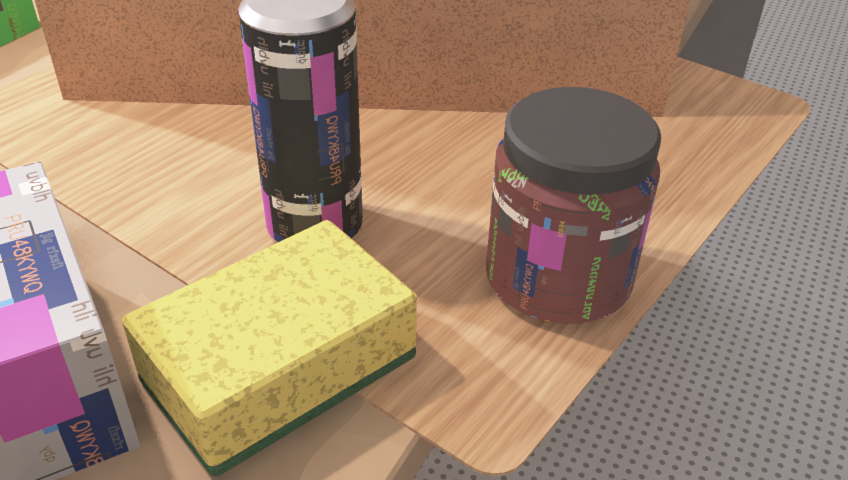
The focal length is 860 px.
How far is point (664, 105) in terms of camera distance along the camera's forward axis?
56.7 centimetres

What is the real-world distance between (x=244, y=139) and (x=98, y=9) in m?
0.119

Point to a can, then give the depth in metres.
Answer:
[305,112], 0.400 metres

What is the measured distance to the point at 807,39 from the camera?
6.977 feet

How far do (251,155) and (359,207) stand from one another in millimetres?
105

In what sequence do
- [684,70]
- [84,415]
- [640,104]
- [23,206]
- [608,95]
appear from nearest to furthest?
[84,415] < [23,206] < [608,95] < [640,104] < [684,70]

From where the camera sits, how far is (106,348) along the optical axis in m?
0.325

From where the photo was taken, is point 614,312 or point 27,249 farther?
point 614,312

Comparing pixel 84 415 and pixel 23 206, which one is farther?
pixel 23 206

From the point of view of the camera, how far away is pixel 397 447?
1.208ft

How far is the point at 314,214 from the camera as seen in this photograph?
43.9cm

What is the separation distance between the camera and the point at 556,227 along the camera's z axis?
0.380m

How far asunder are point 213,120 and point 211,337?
239mm

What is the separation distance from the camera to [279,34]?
0.375m

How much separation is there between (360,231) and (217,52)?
0.167 metres

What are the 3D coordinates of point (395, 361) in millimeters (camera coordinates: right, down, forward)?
(-13, 56, 395)

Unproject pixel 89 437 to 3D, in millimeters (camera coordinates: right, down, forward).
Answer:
(-135, 80, 348)

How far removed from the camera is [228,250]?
46.1 cm
